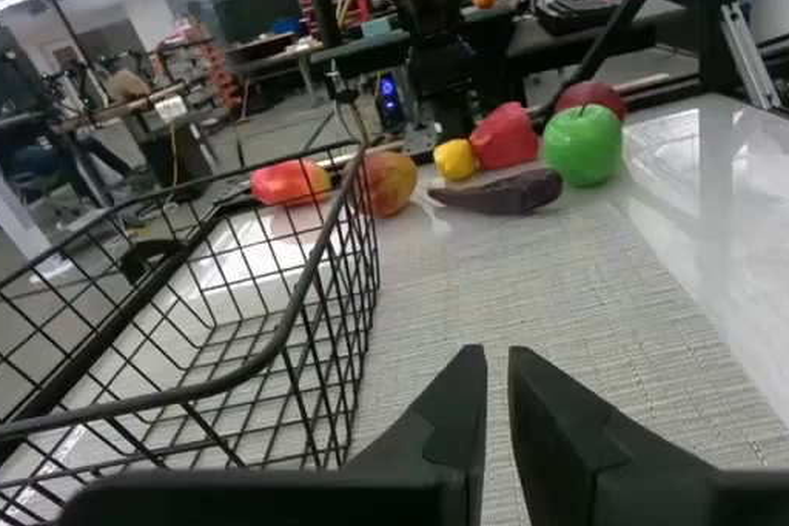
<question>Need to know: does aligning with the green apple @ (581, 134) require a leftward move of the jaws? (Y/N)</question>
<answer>N</answer>
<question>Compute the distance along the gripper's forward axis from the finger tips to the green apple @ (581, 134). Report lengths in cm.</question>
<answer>38.1</answer>
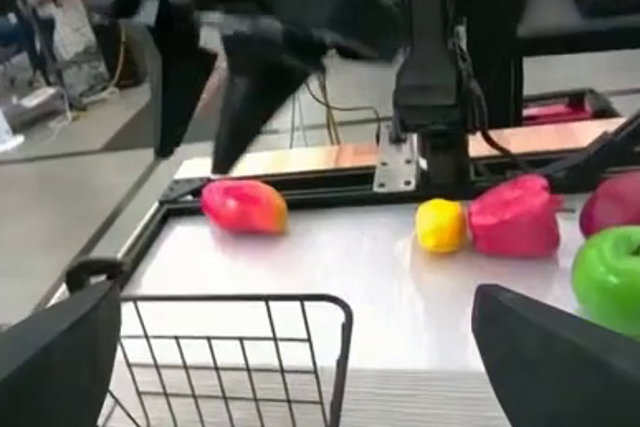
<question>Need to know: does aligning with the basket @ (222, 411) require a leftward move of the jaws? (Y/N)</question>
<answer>Y</answer>
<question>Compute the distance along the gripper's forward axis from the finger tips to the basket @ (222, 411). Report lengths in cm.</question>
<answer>26.4</answer>
